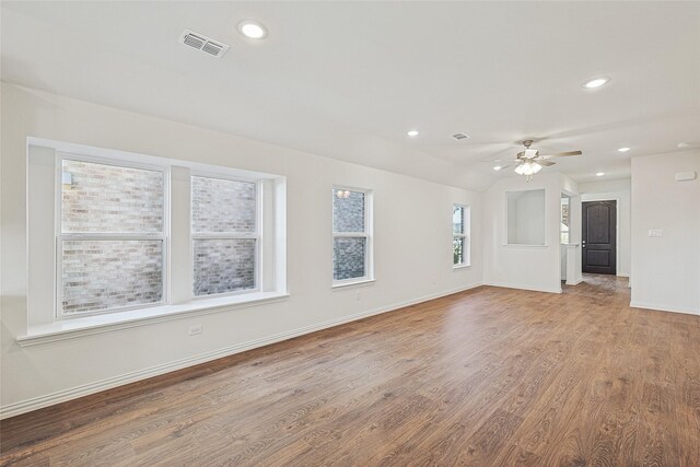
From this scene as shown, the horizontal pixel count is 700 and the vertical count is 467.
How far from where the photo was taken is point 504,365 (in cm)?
321

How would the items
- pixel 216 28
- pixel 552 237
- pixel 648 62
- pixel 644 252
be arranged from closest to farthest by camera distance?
pixel 216 28, pixel 648 62, pixel 644 252, pixel 552 237

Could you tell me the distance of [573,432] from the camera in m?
2.14

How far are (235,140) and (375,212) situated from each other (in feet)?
7.97

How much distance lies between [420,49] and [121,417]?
11.0 ft

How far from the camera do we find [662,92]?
3004 mm

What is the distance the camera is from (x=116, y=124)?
8.91 ft

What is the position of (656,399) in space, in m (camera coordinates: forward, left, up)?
(2.55, -2.39, -1.29)

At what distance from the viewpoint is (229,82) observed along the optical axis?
279 centimetres

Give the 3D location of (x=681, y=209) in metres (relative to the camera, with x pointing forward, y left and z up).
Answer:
(5.25, -5.32, 0.39)

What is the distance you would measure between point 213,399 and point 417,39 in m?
3.03

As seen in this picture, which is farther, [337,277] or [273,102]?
[337,277]

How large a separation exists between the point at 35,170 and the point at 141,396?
1951 mm

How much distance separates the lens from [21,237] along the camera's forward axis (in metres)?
2.36

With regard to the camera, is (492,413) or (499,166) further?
(499,166)

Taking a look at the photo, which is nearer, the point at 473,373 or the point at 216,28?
the point at 216,28

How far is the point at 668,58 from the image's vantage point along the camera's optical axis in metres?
2.42

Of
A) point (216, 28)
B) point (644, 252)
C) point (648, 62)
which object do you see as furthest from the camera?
point (644, 252)

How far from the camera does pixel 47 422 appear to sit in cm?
226

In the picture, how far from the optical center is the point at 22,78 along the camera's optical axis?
88.7 inches

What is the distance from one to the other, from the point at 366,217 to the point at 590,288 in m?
6.00

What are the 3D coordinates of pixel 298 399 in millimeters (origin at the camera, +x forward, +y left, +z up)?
(2564, 406, -1300)

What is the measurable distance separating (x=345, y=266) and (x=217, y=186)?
2108 mm
